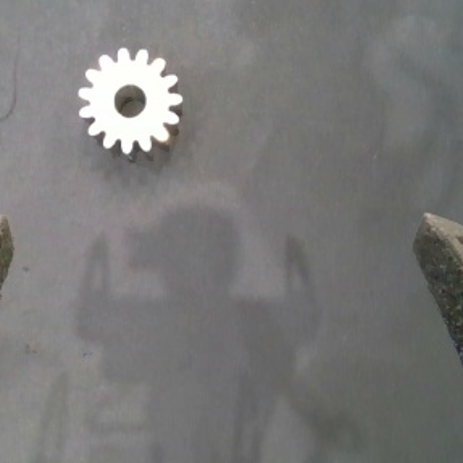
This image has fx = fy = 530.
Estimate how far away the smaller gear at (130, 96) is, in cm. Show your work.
Real span ~ 4.8 cm
Edges: (130, 54), (130, 157)
Span in the image = 157 - 54 = 103 px
Depth = focal length * real span / span in the image = 530 * 4.8 / 103 = 24.7 cm
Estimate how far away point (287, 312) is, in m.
0.287
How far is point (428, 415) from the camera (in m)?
0.289
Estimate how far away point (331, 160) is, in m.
0.280
